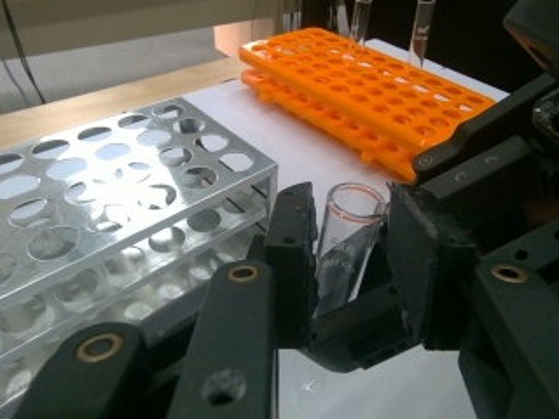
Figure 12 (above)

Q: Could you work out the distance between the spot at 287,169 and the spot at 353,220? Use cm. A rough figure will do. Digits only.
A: 23
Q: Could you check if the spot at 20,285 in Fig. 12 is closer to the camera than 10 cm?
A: no
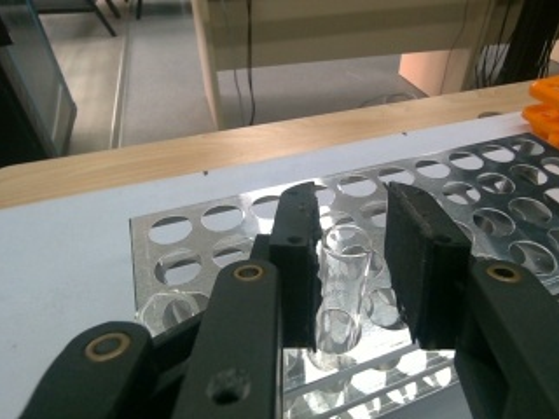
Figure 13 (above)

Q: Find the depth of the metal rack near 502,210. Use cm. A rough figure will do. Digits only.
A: 17
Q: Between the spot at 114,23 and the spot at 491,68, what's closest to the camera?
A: spot at 491,68
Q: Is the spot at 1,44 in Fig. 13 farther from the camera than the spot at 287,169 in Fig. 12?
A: yes
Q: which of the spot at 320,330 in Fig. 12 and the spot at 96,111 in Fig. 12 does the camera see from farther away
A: spot at 96,111 in Fig. 12
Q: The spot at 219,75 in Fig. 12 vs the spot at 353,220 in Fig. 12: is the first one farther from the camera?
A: yes
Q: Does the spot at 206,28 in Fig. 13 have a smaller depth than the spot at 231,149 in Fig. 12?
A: no
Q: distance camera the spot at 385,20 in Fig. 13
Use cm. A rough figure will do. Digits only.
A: 143
